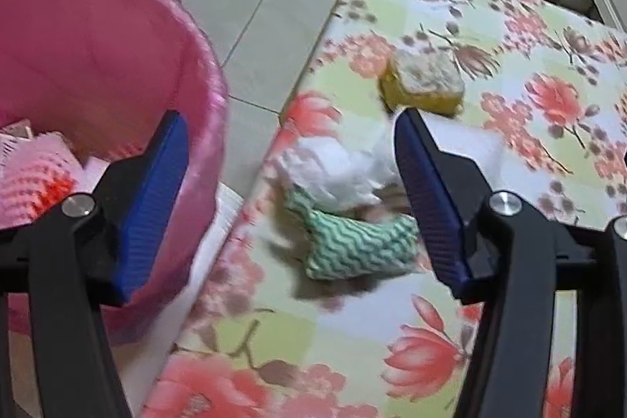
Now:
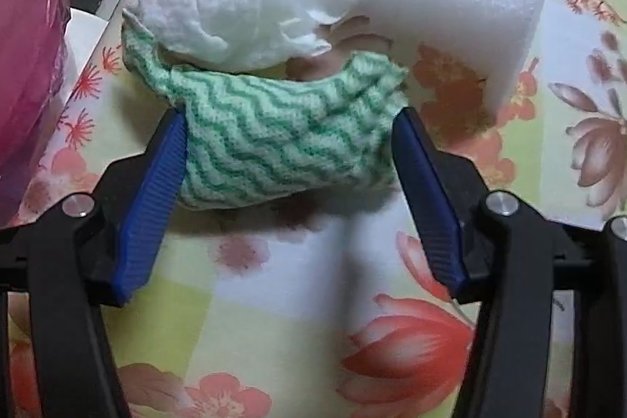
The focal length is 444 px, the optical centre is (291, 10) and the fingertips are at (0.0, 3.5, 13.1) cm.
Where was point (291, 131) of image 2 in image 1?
[374, 247]
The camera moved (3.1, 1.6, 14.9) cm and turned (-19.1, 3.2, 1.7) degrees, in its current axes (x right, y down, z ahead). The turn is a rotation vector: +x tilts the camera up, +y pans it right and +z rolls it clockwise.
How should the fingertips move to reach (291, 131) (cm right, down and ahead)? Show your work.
Same point in image 1: (374, 247)
Lens distortion: too large to triangulate
Estimated depth ≈ 11.5 cm
Right of the camera = (x - centre x) · depth / focal length = (291 - 291) · 11.5 / 444 = 0.0 cm
Down from the camera = (y - centre y) · depth / focal length = (131 - 10) · 11.5 / 444 = 3.1 cm
From the fingertips = (right, down, depth) - fingertips = (0.0, 3.1, 11.5) - (0.0, 3.5, 13.1) = (0.0, -0.4, -1.6) cm
Would the fingertips close on that exact spot? yes
